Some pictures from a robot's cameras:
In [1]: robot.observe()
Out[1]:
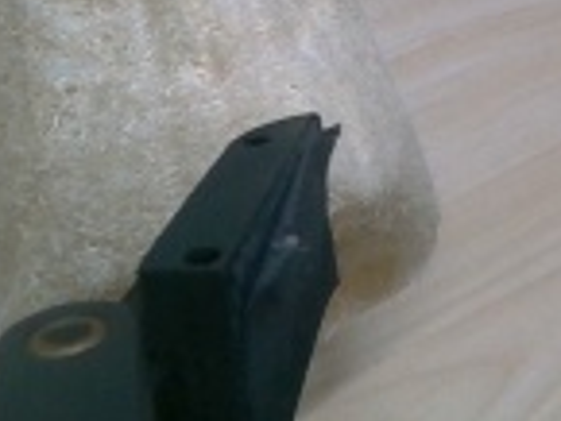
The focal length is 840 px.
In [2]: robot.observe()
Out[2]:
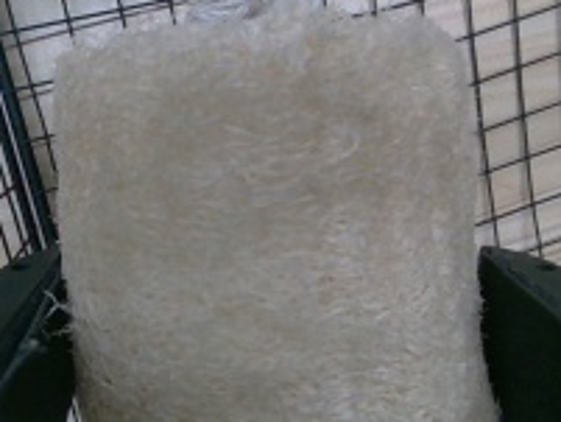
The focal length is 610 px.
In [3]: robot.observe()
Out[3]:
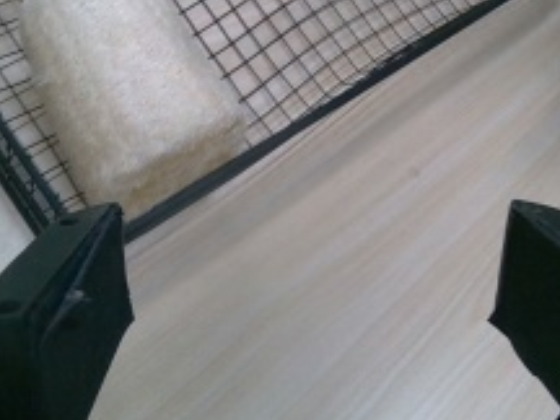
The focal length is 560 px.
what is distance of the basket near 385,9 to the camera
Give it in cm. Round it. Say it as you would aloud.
Thirty-two centimetres.

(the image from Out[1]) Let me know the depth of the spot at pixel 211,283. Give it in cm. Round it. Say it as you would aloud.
Seven centimetres.

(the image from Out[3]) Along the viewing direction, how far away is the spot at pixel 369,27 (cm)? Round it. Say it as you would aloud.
Thirty-one centimetres.

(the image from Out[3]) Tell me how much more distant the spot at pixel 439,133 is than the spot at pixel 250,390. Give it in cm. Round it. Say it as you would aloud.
Eight centimetres.

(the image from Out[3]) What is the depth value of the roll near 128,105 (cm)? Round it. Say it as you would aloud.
Eighteen centimetres.

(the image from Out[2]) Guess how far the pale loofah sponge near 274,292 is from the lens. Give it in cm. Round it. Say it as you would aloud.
Seven centimetres.

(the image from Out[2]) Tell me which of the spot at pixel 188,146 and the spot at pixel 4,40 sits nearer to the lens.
The spot at pixel 188,146.

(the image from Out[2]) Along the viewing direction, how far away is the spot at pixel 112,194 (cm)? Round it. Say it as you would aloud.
Seven centimetres.

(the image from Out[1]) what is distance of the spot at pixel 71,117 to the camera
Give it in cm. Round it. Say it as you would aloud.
Eleven centimetres.

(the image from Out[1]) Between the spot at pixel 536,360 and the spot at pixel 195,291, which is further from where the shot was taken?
The spot at pixel 536,360.

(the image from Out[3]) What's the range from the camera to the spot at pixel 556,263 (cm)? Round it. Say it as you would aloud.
Eight centimetres.

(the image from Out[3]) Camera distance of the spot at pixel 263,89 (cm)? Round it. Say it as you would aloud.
Twenty-eight centimetres.

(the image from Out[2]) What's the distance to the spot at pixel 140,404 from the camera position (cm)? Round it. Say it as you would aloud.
Seven centimetres.

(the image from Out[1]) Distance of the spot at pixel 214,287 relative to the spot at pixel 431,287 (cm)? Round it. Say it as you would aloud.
Twelve centimetres.

